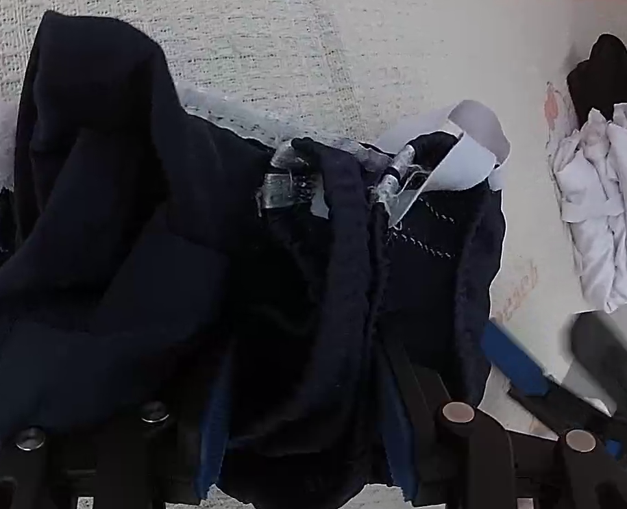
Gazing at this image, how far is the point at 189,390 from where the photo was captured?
83 mm

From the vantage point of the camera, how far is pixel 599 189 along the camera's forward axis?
32.8 cm

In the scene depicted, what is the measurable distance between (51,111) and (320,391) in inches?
3.48

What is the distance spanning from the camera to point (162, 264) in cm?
8.5

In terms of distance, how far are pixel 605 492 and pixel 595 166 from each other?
36.8cm

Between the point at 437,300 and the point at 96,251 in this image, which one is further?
the point at 437,300

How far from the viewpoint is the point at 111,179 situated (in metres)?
0.082

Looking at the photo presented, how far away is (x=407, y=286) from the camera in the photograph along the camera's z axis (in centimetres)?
12.1

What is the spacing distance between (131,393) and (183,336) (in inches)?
0.68

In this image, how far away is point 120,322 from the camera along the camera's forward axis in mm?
82

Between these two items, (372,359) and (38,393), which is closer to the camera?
(38,393)

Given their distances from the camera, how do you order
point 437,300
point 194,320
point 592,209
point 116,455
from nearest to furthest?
point 116,455 → point 194,320 → point 437,300 → point 592,209

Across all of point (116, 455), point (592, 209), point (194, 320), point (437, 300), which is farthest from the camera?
point (592, 209)

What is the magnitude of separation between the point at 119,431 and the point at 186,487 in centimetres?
1.7

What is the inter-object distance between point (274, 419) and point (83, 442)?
0.045 m

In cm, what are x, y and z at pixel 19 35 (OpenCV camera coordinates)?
(-9.4, -6.8, 9.7)

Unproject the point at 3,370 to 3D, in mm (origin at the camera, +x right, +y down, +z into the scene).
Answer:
(-68, 28, 73)

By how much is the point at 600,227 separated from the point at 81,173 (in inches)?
16.68

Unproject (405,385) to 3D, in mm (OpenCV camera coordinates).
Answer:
(20, 29, 89)

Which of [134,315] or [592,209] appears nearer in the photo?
[134,315]

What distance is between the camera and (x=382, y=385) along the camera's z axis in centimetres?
9.4

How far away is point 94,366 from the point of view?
0.252 feet

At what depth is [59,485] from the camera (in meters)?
0.058
